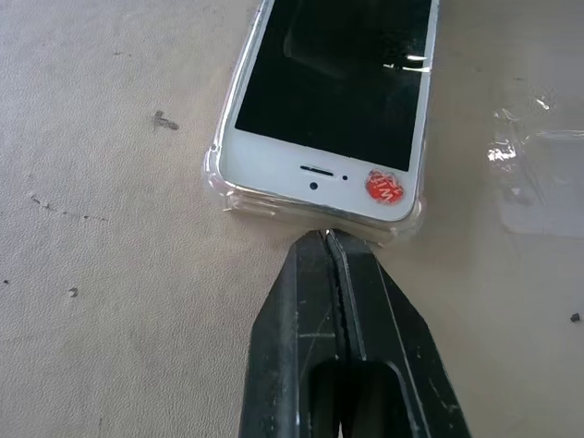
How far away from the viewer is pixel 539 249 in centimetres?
11.5

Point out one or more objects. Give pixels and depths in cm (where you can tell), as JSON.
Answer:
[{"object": "clear plastic phone case", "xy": [217, 174]}, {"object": "small red sticker", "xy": [385, 188], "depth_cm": 10.2}]

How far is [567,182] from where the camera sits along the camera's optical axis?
127 millimetres

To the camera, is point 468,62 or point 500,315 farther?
point 468,62

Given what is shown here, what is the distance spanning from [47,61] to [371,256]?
0.374 ft

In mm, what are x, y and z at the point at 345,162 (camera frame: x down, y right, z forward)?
(-16, 15, 104)

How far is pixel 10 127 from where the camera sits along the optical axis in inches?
3.99

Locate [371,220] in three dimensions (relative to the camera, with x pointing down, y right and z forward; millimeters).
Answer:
(0, 22, 100)

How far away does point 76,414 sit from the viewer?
0.267 ft

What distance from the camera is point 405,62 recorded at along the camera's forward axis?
11.6 cm

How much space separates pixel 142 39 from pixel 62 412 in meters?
0.111

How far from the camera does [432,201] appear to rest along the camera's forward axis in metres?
0.114

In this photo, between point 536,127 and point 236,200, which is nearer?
point 236,200

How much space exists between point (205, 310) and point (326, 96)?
7.1 cm

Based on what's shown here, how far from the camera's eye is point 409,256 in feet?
0.347

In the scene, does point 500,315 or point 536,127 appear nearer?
point 500,315

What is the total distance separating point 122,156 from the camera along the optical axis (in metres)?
0.104
